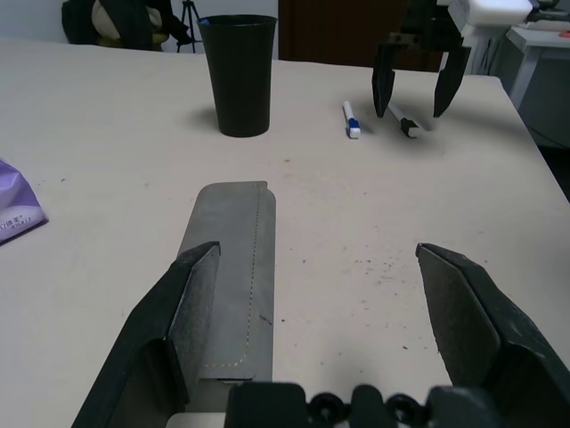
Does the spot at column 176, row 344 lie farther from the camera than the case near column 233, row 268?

No

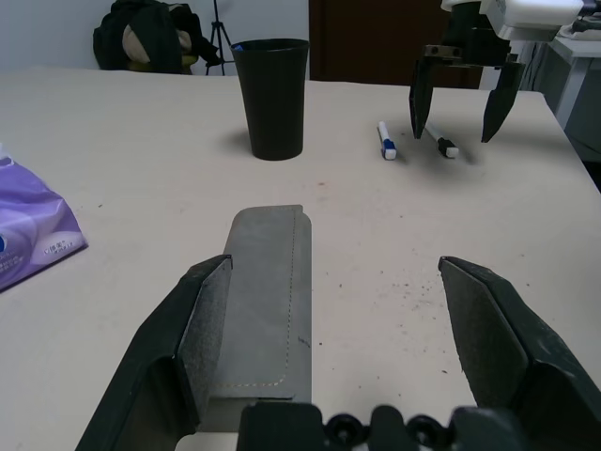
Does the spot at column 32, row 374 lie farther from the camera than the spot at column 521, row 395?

Yes

